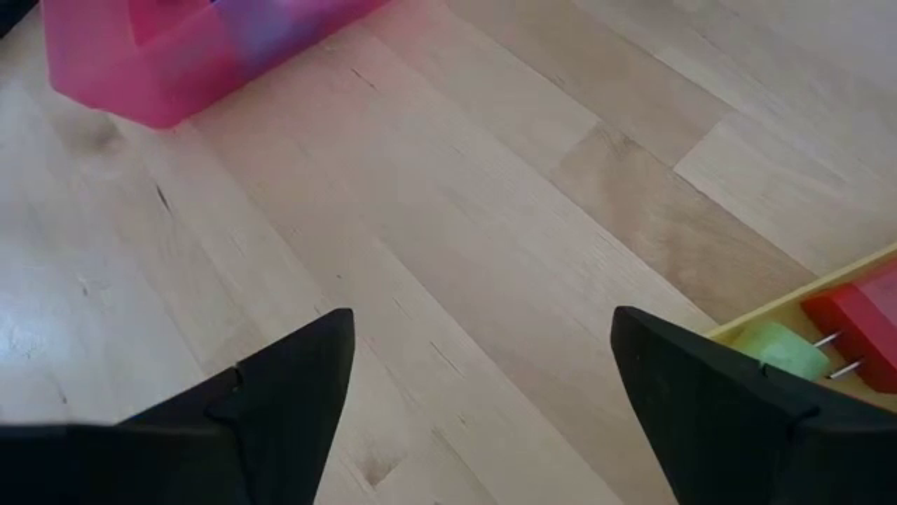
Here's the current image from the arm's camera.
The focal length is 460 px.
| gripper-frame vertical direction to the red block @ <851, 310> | Down. |
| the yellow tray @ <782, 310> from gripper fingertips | 0.179 meters. |
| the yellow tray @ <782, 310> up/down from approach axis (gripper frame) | Down: 0.044 meters. |
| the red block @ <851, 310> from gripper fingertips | 0.169 meters. |
